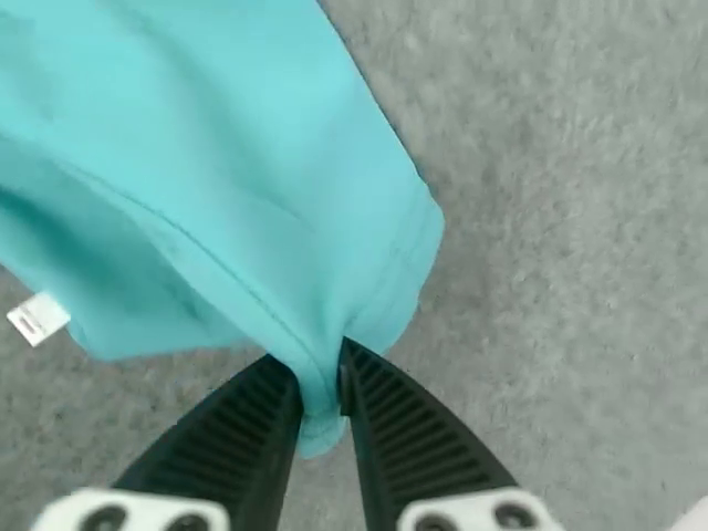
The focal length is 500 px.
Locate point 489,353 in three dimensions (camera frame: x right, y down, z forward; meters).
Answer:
(0.072, 0.051, 0.291)

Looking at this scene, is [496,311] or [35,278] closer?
[35,278]

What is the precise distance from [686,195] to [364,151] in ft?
0.751

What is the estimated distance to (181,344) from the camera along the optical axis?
0.702 feet

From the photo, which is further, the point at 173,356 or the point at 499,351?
the point at 499,351

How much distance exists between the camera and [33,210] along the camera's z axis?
0.535 feet

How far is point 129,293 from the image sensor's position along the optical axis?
187mm

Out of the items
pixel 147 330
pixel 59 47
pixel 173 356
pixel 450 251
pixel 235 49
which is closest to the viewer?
pixel 59 47

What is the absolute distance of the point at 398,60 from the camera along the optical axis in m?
0.219

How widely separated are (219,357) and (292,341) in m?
0.116

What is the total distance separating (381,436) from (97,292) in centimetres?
13.5

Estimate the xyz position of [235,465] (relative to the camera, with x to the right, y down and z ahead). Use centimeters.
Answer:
(-2.3, 3.5, 8.8)

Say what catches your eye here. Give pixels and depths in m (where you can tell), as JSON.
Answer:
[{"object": "teal shirt", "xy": [221, 187]}, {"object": "white tag", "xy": [37, 318], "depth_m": 0.192}]

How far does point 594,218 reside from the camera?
290 millimetres

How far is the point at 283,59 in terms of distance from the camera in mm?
184

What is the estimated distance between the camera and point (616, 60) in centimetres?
26.2

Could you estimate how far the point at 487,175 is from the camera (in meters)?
0.253

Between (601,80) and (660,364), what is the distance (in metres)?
0.210
